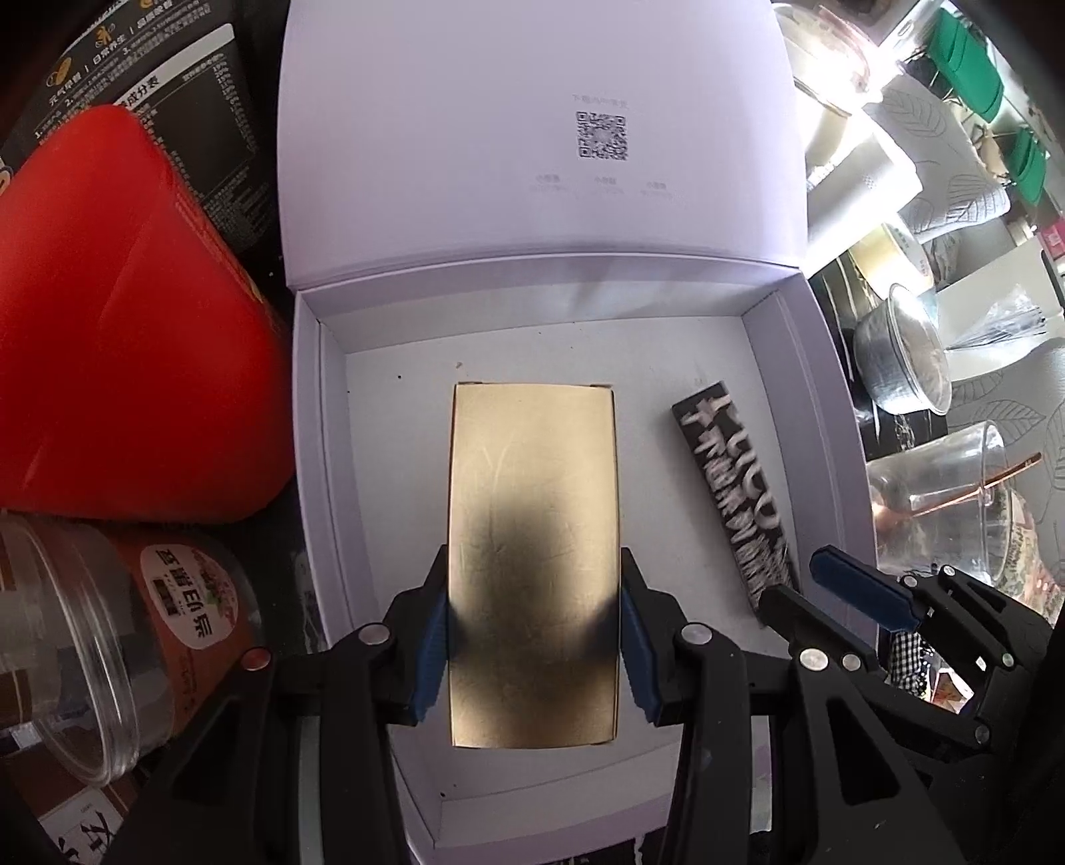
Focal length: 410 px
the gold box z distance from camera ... 0.097 metres
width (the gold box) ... 0.043 metres
